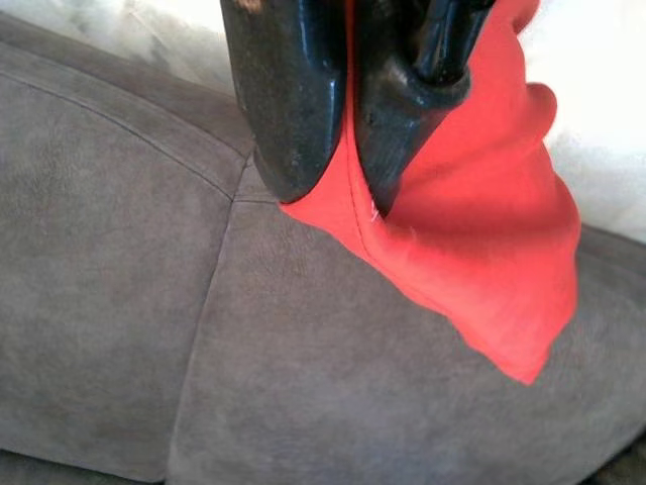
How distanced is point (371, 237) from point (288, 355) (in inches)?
13.32

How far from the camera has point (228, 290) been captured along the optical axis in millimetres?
388

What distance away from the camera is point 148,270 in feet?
1.252

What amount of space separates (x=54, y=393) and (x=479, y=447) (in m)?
0.480

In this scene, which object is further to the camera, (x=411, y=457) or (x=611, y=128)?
(x=611, y=128)

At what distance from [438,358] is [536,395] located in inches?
4.19

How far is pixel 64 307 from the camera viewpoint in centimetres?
39.3

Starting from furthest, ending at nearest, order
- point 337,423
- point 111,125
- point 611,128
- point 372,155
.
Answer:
1. point 611,128
2. point 337,423
3. point 111,125
4. point 372,155

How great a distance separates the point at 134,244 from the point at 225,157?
0.118 m

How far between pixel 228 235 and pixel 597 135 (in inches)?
25.94

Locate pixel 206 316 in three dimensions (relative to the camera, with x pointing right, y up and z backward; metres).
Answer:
(-0.121, -0.078, -0.406)

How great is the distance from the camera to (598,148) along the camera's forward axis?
689 millimetres

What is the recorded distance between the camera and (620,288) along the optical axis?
1.273 ft

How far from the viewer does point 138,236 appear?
371mm

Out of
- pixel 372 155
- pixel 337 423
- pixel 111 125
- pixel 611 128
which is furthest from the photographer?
pixel 611 128

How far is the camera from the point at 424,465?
1.432 feet

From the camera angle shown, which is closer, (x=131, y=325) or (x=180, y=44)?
(x=131, y=325)

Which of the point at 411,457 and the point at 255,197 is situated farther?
the point at 411,457

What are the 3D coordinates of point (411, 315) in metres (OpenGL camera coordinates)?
(0.080, -0.070, -0.370)

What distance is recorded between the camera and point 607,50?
0.614 metres

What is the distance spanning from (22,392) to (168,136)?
0.353 m

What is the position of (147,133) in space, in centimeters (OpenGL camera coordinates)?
(-16.5, 9.9, -36.8)

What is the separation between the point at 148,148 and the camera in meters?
0.365
